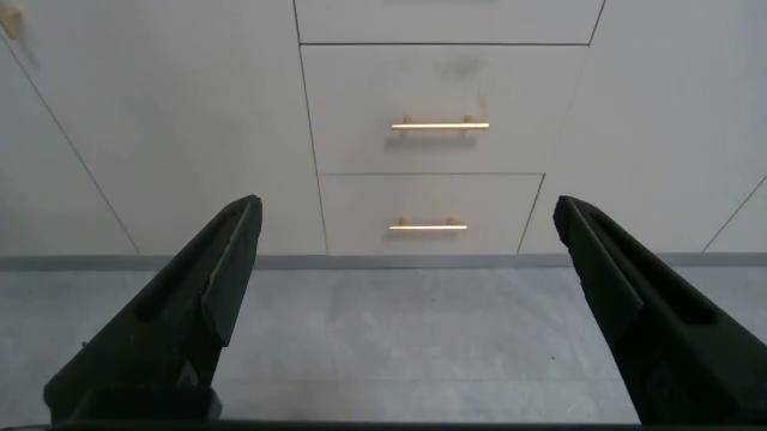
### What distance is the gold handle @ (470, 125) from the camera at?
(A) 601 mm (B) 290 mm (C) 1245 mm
A

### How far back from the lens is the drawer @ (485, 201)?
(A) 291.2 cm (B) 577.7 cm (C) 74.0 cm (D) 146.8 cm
C

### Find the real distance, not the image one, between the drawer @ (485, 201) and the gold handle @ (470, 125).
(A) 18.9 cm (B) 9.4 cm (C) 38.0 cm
A

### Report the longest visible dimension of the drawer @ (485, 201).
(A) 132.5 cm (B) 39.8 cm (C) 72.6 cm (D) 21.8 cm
B

